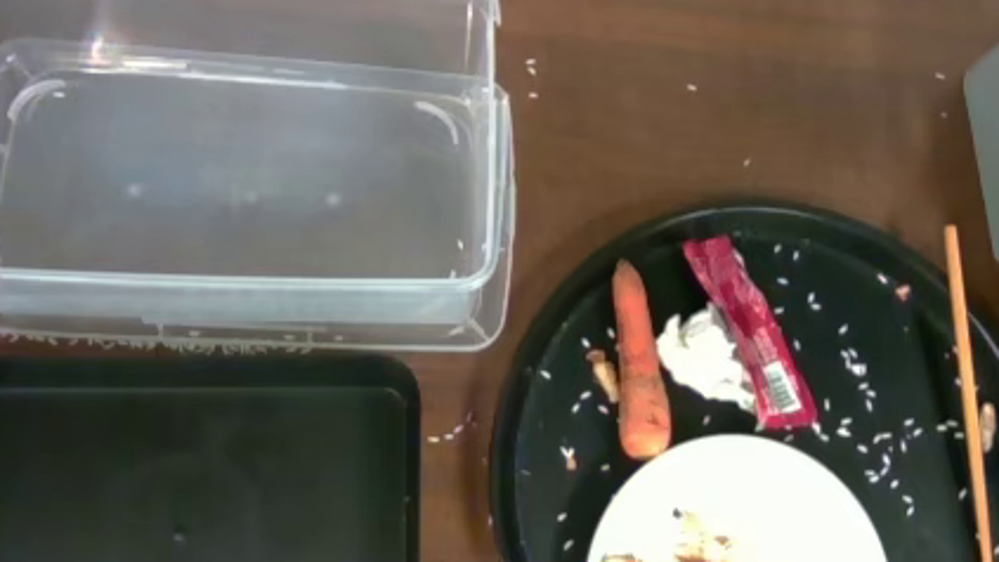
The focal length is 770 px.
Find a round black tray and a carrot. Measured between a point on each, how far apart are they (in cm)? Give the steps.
Round black tray: at (823, 260), depth ≈ 52.5 cm
Carrot: at (645, 400), depth ≈ 45.6 cm
Gap in the image plane ≈ 15.9 cm
Depth gap = 52.5 - 45.6 = 6.9 cm
Straight-line distance = sqrt(gap in the image plane^2 + depth gap^2) = sqrt(15.9^2 + 6.9^2) = 17.3 cm
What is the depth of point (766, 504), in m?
0.47
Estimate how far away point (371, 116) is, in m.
0.50
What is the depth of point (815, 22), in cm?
58.0
